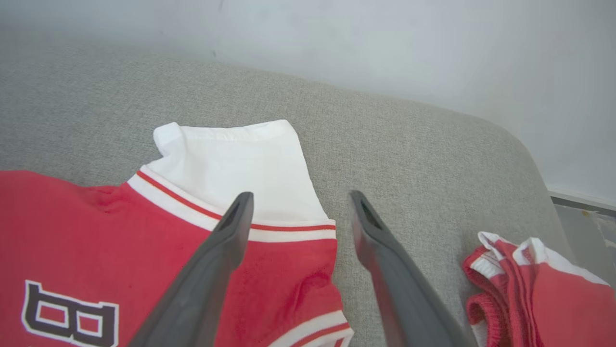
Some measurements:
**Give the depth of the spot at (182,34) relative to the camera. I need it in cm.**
Maybe 40.2 centimetres.

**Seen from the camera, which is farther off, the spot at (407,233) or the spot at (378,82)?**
The spot at (378,82).

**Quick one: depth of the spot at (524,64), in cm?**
Approximately 37.0 centimetres.

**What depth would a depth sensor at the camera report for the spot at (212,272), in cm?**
7.0 centimetres or so.

